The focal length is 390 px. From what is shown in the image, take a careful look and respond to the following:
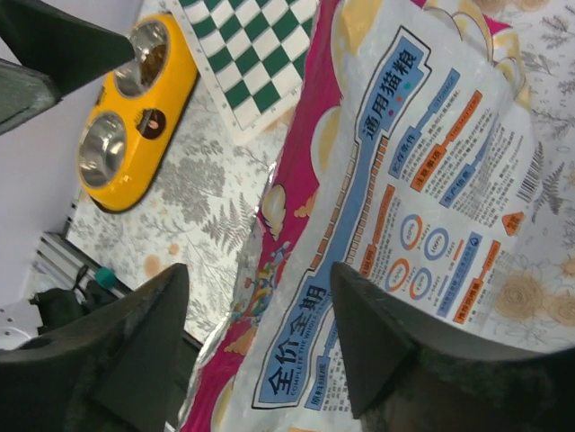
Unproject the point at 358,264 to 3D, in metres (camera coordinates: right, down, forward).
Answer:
(0.041, 0.028, 0.232)

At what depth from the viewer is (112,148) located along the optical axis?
682 mm

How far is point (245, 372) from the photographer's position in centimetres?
19.7

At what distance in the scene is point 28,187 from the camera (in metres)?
0.752

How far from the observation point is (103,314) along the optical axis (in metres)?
0.090

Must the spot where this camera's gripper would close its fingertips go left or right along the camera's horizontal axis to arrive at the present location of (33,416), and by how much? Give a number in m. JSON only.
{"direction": "left", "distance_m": 0.025}

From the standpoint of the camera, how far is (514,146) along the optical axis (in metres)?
0.281

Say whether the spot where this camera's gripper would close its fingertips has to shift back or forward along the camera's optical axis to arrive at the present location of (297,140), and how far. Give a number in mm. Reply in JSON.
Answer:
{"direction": "forward", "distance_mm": 38}

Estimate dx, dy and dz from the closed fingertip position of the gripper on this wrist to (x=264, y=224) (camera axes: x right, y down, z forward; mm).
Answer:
(0, -16, 36)

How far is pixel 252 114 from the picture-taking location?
0.564m

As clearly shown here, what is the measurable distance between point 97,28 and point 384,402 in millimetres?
241

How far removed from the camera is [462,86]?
0.781ft

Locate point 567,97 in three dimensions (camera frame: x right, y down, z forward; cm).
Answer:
(26.5, -11.2, 38.5)

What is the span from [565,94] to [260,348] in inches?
15.06

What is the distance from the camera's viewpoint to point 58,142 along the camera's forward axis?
770mm

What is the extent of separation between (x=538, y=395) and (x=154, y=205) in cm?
65.4

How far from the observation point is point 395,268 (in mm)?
257

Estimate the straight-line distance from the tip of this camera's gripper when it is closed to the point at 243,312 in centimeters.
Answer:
4.5

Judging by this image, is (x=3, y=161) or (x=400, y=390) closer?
(x=400, y=390)

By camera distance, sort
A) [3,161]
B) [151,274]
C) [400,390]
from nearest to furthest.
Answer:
1. [400,390]
2. [151,274]
3. [3,161]

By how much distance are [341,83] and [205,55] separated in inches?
19.39

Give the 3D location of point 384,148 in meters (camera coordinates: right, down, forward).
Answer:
(0.055, -0.039, 0.228)

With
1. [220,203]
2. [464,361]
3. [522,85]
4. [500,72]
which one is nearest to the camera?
[464,361]

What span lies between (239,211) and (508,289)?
0.337 m

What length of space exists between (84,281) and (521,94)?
716 mm

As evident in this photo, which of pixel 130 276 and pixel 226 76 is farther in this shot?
pixel 130 276

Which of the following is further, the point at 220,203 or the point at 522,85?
the point at 220,203
